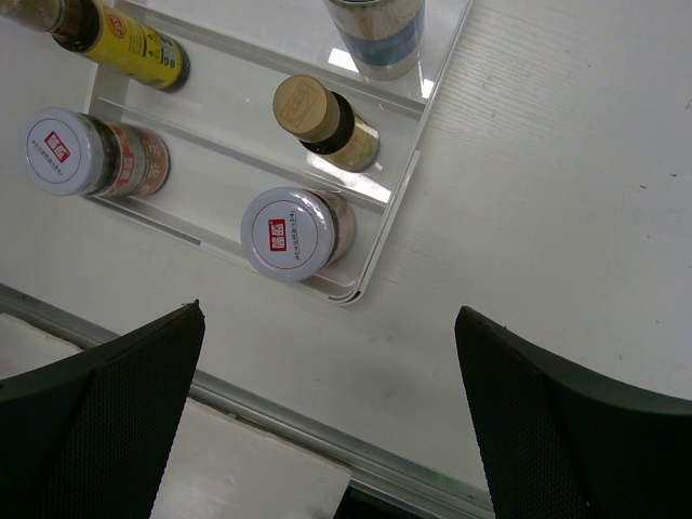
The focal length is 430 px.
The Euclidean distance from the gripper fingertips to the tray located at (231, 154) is 10.5 inches.
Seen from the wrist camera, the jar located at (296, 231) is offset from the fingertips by 1.0 inches left.
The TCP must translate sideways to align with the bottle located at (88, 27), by 6.2 inches left.
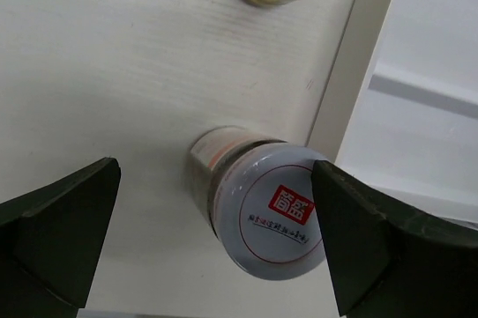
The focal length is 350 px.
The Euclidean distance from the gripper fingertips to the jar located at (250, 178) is 0.8 inches.
